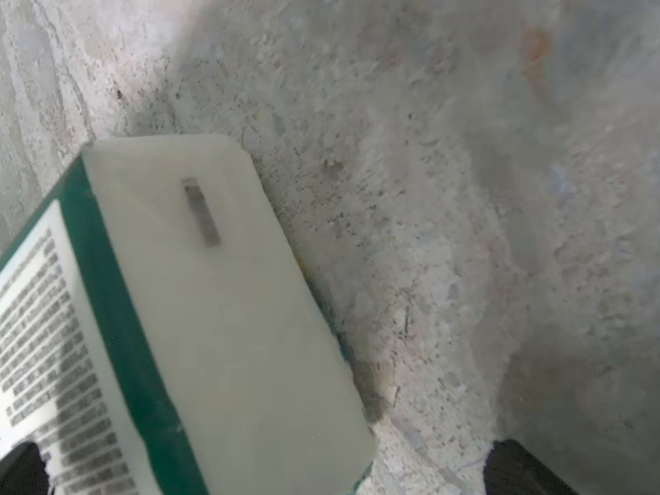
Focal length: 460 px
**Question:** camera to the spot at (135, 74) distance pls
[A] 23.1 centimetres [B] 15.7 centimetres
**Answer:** [B] 15.7 centimetres

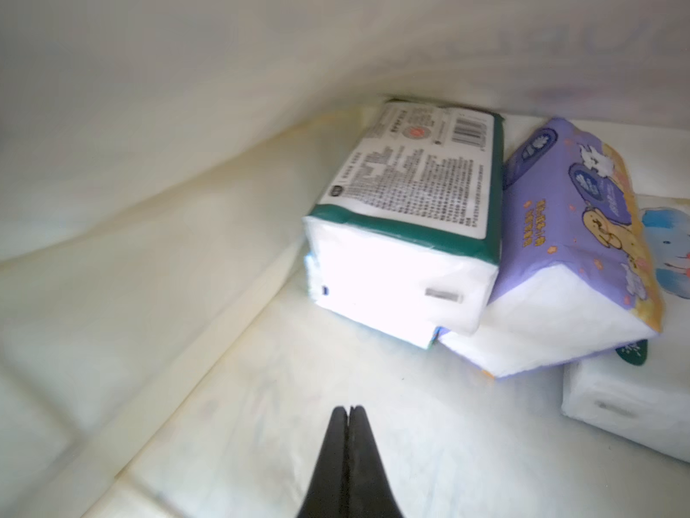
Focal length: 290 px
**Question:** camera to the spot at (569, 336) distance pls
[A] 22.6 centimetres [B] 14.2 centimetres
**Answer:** [B] 14.2 centimetres

